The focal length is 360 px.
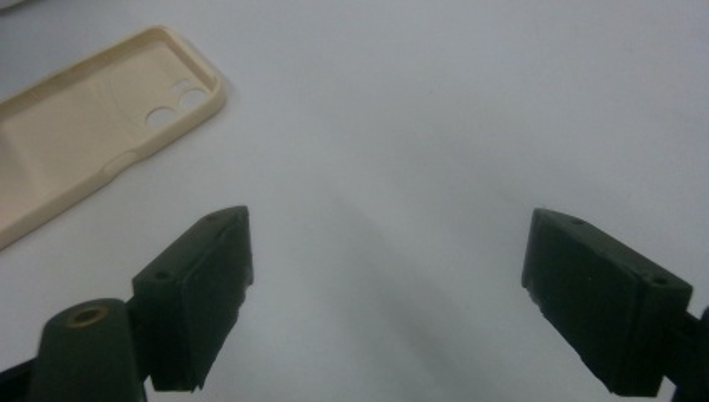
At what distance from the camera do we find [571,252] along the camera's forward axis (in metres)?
0.080

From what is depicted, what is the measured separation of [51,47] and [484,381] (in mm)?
317

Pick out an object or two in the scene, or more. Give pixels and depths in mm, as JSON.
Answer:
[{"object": "case", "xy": [76, 126], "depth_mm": 206}]

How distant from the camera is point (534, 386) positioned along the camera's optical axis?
14.7cm

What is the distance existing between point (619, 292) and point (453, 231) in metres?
0.110

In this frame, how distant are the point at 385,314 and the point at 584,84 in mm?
182

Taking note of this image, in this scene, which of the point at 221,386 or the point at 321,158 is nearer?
the point at 221,386

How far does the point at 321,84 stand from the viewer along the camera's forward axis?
0.219 m

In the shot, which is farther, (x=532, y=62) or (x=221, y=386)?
(x=532, y=62)

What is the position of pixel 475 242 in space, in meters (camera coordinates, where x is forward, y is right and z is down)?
(0.175, 0.058, 0.020)

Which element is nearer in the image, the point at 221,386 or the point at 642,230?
the point at 221,386

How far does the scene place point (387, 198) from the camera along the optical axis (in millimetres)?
185

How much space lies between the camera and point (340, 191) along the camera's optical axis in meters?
0.188

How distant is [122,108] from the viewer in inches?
8.32

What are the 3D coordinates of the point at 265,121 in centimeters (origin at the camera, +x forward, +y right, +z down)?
(20.8, -5.1, -4.5)

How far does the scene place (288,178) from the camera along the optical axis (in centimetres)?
19.1

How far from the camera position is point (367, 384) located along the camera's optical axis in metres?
0.149

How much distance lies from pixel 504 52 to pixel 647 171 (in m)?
0.106
